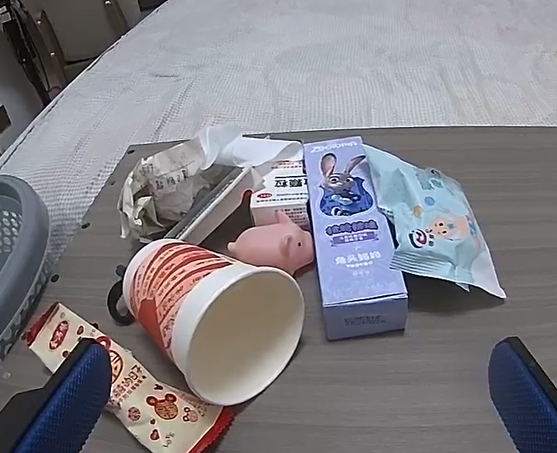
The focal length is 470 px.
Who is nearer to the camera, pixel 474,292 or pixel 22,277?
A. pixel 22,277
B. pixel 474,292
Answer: B. pixel 474,292
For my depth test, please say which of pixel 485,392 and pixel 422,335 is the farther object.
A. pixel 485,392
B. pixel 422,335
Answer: B. pixel 422,335
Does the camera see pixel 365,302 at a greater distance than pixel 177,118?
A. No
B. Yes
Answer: A. No
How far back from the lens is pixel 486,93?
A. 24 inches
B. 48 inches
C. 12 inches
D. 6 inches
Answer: A. 24 inches
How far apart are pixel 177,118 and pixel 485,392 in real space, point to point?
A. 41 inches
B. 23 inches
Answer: B. 23 inches
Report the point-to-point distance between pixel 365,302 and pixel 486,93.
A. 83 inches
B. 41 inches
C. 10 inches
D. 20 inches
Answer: D. 20 inches
